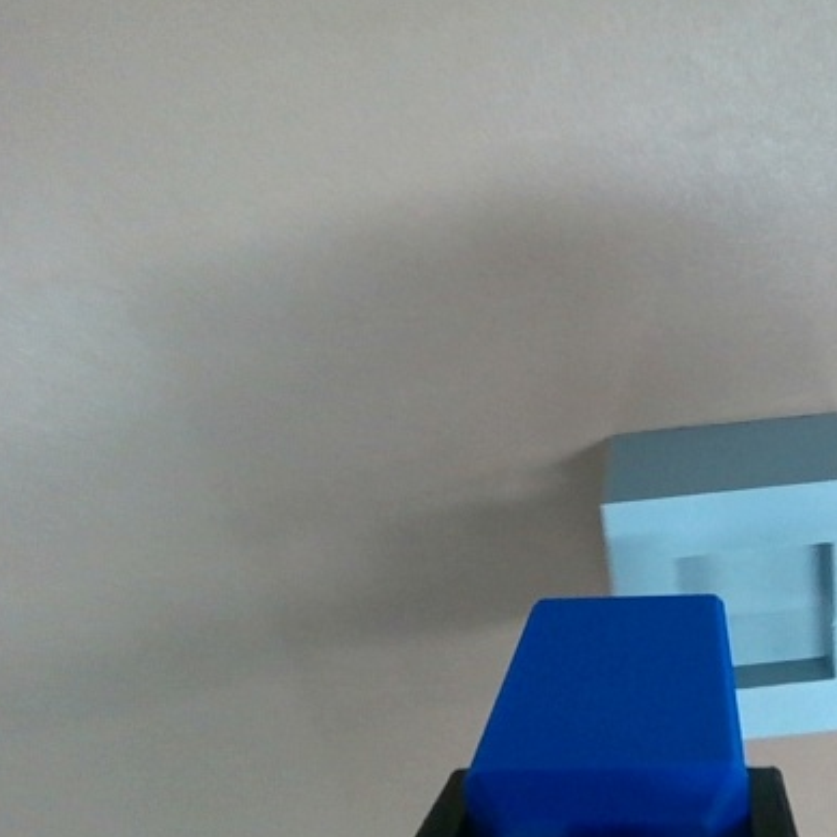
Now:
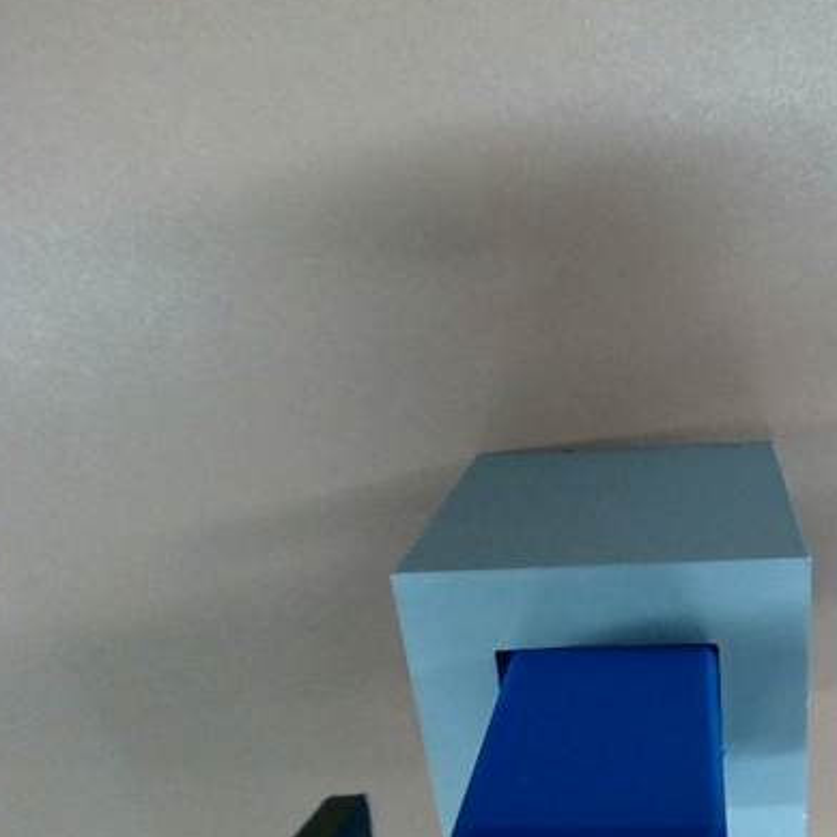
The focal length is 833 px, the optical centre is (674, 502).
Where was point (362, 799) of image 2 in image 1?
on the gripper
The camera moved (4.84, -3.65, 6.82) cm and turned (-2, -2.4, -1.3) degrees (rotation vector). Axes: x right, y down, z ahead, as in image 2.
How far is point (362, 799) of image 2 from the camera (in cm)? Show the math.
Match in image 1: it moves with the camera, so can't triangulate
Depth ≈ 13.7 cm
